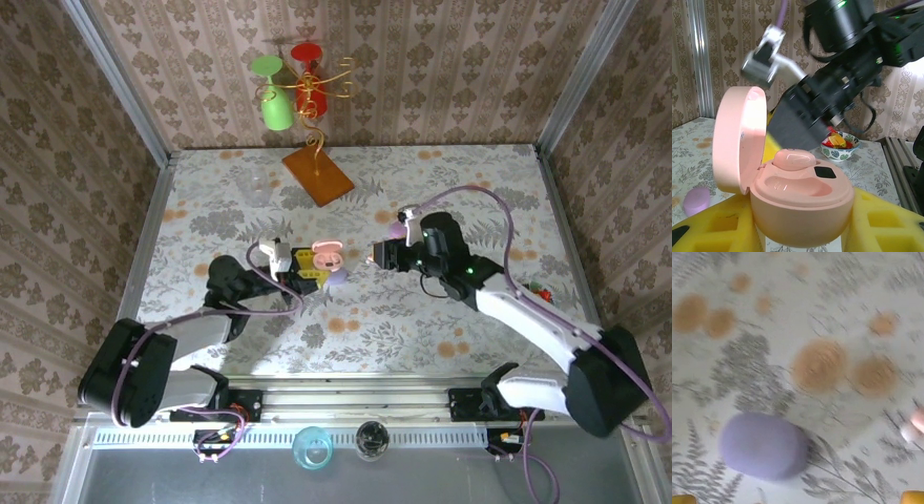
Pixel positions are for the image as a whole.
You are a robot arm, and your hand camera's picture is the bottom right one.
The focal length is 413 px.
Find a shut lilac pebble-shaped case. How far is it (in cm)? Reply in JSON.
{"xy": [763, 445], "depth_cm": 25.8}
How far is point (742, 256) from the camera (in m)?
0.37
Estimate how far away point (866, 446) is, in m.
0.26
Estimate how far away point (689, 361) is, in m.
0.35
